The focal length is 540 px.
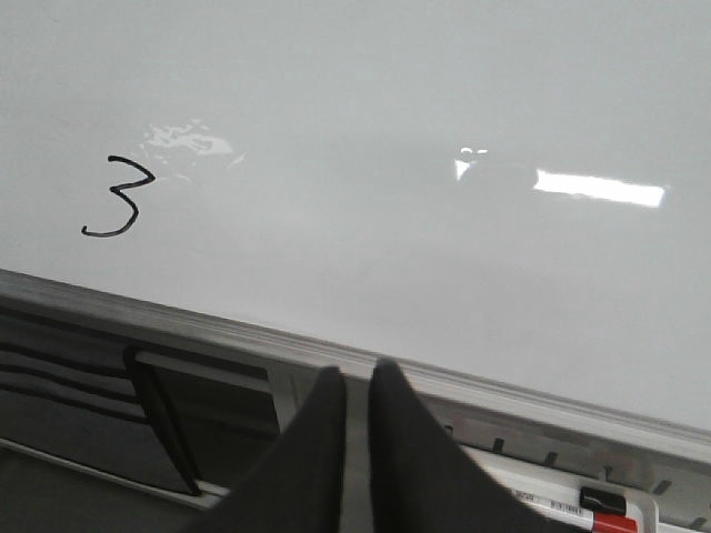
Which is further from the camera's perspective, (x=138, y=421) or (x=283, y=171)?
(x=138, y=421)

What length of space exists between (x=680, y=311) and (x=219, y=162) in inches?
10.95

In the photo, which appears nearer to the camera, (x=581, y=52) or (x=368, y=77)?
(x=581, y=52)

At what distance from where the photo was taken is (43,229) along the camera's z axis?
386 mm

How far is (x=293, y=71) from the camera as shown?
322 millimetres

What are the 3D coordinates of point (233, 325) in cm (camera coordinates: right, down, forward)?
(-8.3, 4.7, 35.8)

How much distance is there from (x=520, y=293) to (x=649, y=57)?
13.6cm

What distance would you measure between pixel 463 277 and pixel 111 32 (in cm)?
26.9

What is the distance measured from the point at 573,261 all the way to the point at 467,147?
0.09 m

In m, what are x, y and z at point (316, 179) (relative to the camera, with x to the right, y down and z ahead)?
(-0.027, -0.046, 0.329)

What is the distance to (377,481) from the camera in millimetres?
102

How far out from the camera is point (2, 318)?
1.659 feet

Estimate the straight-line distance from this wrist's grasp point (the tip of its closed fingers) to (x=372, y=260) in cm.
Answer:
21.3

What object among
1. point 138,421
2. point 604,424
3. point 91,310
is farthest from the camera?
point 138,421

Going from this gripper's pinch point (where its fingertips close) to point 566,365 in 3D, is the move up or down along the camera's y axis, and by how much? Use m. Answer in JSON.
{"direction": "down", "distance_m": 0.031}

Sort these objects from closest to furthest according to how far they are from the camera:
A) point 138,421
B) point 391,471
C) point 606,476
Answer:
point 391,471 < point 606,476 < point 138,421

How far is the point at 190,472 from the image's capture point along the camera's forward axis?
63.4 centimetres

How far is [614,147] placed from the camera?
0.936ft

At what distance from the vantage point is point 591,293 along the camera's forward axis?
0.30 metres

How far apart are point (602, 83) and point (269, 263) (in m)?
0.21

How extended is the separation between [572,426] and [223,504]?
28.7 cm

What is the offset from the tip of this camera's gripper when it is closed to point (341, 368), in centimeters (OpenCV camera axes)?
(-1.2, 3.9, 22.3)

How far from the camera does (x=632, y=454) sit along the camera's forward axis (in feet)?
1.04

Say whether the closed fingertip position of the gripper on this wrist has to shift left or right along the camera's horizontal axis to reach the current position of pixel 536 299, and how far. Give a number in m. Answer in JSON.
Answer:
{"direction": "right", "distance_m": 0.098}

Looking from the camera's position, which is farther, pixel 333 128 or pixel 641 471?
pixel 641 471

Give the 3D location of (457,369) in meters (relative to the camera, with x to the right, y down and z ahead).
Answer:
(0.058, 0.068, 0.325)

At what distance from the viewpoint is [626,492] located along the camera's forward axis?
410 millimetres
